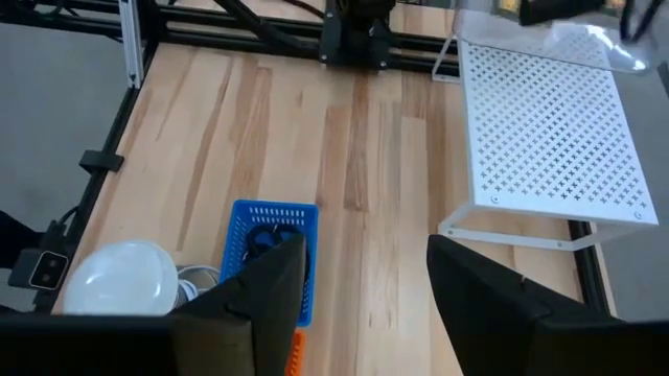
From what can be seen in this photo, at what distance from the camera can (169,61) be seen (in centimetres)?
60.8

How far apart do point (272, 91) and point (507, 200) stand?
16.42 inches

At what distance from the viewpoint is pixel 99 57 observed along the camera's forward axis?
27.26 inches

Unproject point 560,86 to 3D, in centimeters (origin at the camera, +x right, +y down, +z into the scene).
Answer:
(31.4, -14.6, 47.0)

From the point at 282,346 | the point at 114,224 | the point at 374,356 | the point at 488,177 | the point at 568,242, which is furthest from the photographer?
the point at 568,242

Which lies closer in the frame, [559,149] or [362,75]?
[559,149]

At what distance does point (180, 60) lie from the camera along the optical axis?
0.61 meters

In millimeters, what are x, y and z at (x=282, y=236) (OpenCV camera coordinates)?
(-77, 66, 490)

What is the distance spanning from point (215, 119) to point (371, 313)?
0.39m

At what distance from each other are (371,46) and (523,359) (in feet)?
2.04

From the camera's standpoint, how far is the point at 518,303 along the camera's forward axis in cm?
6.2

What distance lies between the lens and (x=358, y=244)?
499 millimetres

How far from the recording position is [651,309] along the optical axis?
1.38 meters

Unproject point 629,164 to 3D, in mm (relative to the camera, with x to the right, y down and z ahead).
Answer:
(371, -33, 424)

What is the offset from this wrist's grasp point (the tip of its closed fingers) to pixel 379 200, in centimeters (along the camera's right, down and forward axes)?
(5.8, -0.4, 42.1)

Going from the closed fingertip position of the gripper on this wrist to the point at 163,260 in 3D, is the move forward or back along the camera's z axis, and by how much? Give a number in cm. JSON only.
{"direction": "forward", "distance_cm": 20.1}

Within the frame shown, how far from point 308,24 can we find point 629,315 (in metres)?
1.66

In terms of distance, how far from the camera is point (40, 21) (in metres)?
0.61

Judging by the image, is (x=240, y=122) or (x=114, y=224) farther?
(x=240, y=122)

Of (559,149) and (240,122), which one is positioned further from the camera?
(240,122)

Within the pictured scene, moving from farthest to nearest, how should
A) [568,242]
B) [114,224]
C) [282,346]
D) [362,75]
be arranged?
[362,75] > [568,242] > [114,224] > [282,346]

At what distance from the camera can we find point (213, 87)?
593 millimetres

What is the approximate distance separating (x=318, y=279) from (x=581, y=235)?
1.330 ft

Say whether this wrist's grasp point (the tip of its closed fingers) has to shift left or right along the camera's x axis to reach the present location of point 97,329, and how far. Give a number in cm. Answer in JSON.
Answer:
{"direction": "left", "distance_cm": 3.5}

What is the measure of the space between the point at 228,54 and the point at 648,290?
1.83m

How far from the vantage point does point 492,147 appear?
419 millimetres

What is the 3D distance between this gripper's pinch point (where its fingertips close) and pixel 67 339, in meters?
0.08
